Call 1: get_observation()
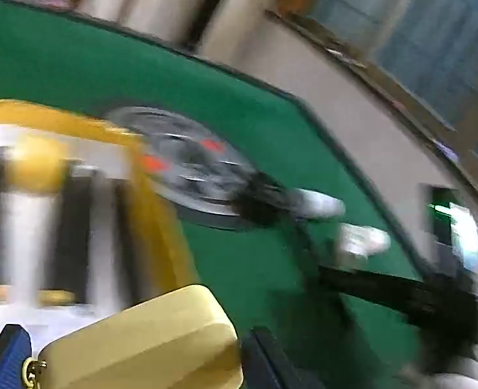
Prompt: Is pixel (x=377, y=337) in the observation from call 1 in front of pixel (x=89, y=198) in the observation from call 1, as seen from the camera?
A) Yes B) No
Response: B

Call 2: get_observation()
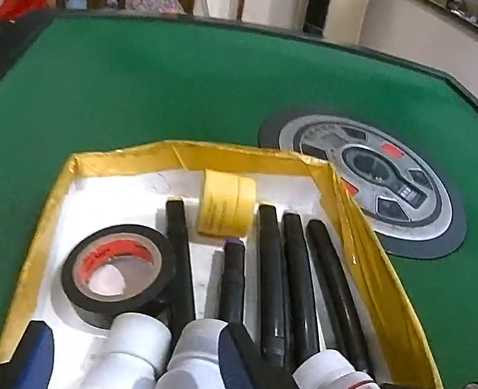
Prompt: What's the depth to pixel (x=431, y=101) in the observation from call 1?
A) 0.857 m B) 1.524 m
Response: B

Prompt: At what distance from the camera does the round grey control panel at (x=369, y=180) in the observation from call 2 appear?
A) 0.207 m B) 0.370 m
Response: B

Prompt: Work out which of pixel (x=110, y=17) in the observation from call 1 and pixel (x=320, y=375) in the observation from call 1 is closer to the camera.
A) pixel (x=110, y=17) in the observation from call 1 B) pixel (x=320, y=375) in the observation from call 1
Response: B

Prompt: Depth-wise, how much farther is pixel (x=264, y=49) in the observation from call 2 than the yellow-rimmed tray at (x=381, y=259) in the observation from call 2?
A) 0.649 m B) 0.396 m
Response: B

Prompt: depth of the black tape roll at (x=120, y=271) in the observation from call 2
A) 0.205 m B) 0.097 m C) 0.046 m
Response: A

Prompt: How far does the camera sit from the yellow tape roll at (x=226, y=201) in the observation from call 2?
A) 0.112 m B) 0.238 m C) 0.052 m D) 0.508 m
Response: B

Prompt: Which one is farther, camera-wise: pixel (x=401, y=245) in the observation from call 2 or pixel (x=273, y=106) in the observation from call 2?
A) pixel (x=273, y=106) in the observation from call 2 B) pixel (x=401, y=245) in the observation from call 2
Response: A

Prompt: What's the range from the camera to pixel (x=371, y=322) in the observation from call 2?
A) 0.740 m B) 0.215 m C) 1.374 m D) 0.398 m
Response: B

